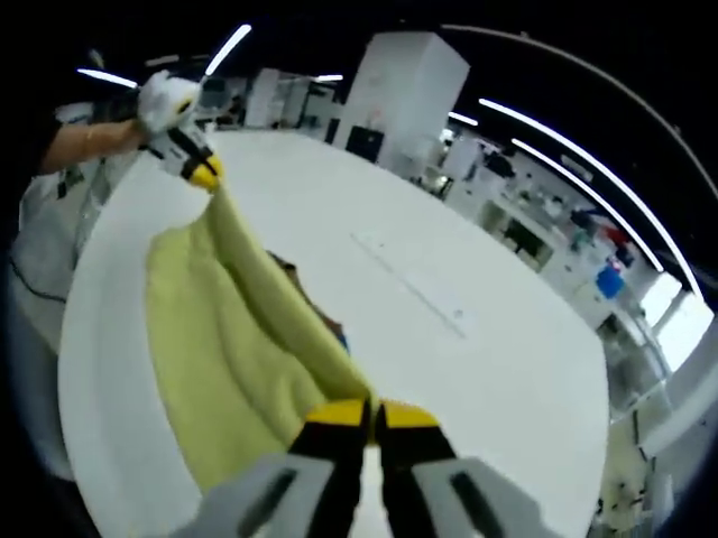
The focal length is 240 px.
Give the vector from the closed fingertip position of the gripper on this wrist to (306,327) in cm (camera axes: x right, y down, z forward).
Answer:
(-5.0, -3.1, 1.8)

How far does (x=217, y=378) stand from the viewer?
15.5 centimetres

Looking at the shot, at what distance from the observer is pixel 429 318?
0.351 m

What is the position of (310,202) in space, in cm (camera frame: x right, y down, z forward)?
(-14.2, -21.4, 53.4)

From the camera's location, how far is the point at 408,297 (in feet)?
1.229

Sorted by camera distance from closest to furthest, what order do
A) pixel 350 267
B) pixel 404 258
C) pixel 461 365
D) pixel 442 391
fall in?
pixel 442 391, pixel 461 365, pixel 350 267, pixel 404 258

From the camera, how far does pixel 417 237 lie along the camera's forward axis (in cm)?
56.2

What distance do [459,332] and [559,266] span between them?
198.1 centimetres

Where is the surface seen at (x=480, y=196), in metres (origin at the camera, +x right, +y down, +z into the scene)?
(1.050, -0.877, 1.905)

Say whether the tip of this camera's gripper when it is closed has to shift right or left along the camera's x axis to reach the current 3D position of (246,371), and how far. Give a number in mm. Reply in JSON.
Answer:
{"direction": "left", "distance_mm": 106}

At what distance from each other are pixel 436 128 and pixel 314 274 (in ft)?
10.705

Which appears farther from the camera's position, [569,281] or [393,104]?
[393,104]

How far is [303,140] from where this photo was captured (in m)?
1.250

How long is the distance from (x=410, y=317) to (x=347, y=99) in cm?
332.8

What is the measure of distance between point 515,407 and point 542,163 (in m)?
6.447

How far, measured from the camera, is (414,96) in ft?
6.635

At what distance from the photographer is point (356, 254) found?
419mm

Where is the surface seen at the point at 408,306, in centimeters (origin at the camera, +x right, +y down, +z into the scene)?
(6.2, 2.5, 35.8)

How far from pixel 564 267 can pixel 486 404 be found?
2.050 meters

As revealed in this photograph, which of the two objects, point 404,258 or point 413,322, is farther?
point 404,258

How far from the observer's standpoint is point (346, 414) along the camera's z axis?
0.092m

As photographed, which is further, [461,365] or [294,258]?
[294,258]

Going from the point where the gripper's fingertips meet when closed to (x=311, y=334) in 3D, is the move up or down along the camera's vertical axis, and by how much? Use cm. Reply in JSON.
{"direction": "up", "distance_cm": 2.8}

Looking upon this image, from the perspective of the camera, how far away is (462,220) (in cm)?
84.5

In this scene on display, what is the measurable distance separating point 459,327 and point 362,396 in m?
0.281

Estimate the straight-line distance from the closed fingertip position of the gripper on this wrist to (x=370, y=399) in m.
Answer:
0.016

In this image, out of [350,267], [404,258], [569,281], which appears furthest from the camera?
[569,281]
